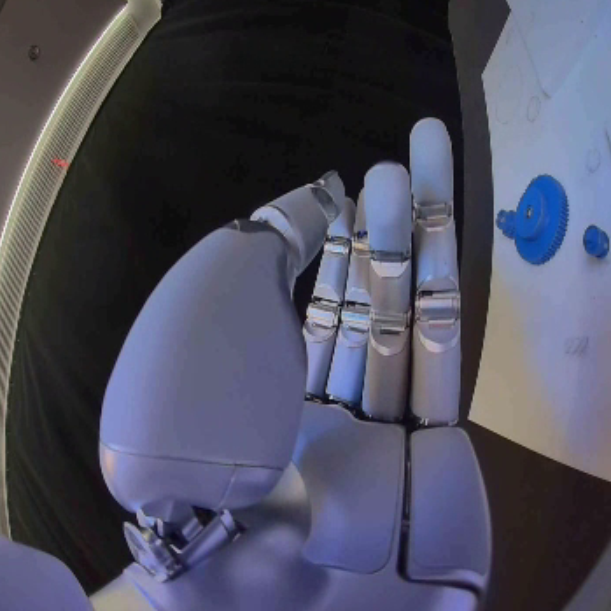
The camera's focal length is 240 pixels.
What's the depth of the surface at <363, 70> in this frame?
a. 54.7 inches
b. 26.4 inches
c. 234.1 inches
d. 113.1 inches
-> b
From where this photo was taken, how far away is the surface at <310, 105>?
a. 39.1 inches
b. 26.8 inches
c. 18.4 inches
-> b
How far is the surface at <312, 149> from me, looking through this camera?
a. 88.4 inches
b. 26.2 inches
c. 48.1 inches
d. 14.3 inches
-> b
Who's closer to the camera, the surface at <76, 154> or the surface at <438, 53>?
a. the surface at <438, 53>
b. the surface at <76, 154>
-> a
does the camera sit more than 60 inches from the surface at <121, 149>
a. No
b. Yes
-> a
